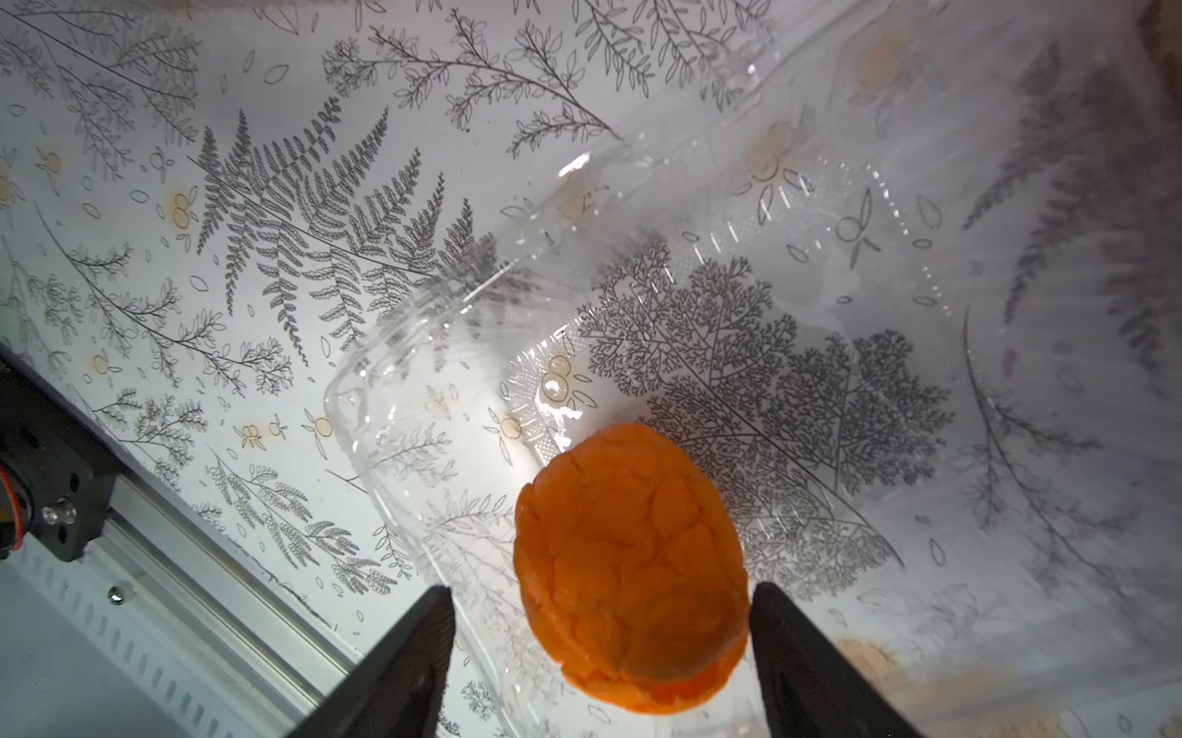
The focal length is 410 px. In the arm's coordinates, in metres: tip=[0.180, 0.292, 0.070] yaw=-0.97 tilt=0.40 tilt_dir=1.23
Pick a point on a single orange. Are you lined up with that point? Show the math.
Single orange: pixel (630, 563)
Going straight down, the gripper lands at: (598, 607)
Error right in the image ≈ 0.007 m
Error up in the image ≈ 0.014 m
Image right, in the arm's axes = (cos(yaw), sin(yaw)) = (cos(-0.97), sin(-0.97)) = (0.565, -0.825)
Image up, in the arm's axes = (-sin(yaw), cos(yaw)) = (0.825, 0.565)
Move = error right × image right + error up × image up = 0.007 × (0.565, -0.825) + 0.014 × (0.825, 0.565) = (0.016, 0.002) m
Goal = tip + move = (0.180, 0.292) + (0.016, 0.002) = (0.196, 0.294) m
Length of the move = √(0.016² + 0.002²) = 0.016 m
Lined up (within 0.02 m)? 0.016 < 0.02, so yes
